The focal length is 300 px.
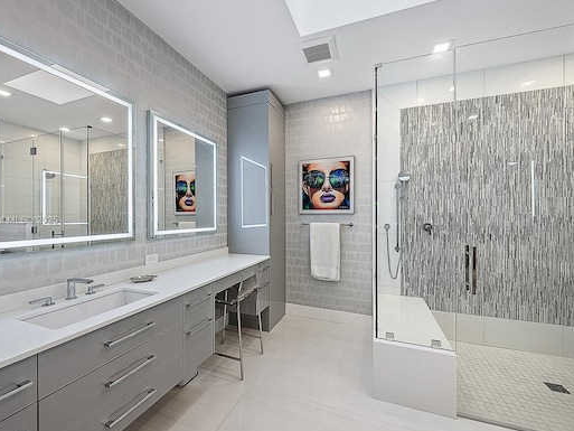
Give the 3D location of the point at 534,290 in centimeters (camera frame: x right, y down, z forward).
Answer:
(182, 56, 230)

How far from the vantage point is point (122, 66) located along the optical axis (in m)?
2.01

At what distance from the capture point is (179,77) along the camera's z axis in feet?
8.47

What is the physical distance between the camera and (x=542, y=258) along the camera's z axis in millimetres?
2225

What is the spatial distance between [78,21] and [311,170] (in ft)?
8.31

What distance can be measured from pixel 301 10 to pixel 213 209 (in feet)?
6.26

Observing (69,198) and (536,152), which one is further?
(536,152)

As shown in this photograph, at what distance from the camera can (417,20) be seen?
2250 mm

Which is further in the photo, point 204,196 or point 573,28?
point 204,196

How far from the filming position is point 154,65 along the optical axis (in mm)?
2302

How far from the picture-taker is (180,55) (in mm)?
2595

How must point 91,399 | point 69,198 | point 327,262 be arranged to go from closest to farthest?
point 91,399 < point 69,198 < point 327,262

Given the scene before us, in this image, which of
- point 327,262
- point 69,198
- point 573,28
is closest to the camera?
point 69,198

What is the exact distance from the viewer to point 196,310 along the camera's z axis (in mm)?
1892

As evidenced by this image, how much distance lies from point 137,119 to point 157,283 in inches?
46.8

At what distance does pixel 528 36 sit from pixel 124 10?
9.42 feet

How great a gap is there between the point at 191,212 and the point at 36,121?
134 centimetres

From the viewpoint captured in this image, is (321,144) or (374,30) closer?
(374,30)

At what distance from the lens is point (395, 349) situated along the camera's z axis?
6.89 feet

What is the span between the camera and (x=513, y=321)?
2.37 metres

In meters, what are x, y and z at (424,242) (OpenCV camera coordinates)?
(1.14, 0.23, 2.55)

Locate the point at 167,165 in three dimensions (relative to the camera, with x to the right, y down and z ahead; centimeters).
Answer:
(-99, -41, 241)

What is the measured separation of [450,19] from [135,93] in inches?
91.8
